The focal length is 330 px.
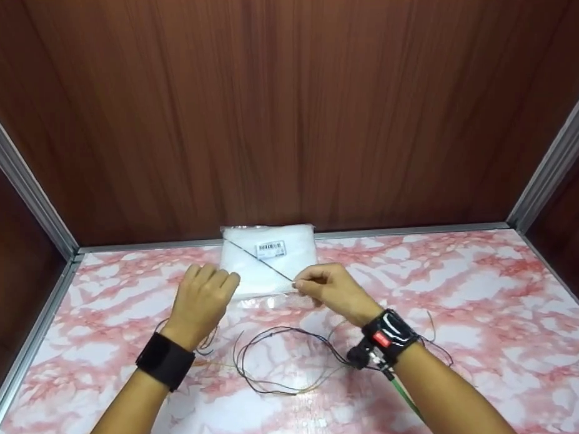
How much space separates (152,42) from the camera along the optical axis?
0.562m

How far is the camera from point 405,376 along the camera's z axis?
18.00 inches

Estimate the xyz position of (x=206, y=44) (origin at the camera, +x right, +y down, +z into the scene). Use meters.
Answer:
(-0.149, -0.307, 0.576)

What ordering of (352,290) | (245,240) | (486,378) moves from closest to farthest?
(352,290)
(486,378)
(245,240)

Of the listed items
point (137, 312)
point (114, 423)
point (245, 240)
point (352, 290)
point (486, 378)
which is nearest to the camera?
point (114, 423)

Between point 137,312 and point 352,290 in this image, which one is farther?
point 137,312

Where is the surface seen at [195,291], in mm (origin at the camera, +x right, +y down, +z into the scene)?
(-143, 114, 486)

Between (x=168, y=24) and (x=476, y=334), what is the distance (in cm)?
80.0

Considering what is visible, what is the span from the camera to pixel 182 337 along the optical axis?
1.528ft

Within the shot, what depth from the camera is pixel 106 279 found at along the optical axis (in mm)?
758

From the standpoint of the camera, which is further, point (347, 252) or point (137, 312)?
point (347, 252)

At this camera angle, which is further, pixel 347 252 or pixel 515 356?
pixel 347 252

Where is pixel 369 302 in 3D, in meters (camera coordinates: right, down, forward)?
(0.116, 0.125, 0.501)

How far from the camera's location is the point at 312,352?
2.094ft

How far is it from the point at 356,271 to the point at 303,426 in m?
0.348

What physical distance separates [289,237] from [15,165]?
640 mm

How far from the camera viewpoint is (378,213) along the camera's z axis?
0.884 metres

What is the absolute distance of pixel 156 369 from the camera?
430mm

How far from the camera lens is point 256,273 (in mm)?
742

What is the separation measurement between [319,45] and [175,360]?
0.573 meters

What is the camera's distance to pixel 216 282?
50.1cm

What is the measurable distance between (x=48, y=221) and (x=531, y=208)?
3.930ft

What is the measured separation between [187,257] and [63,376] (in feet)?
1.168
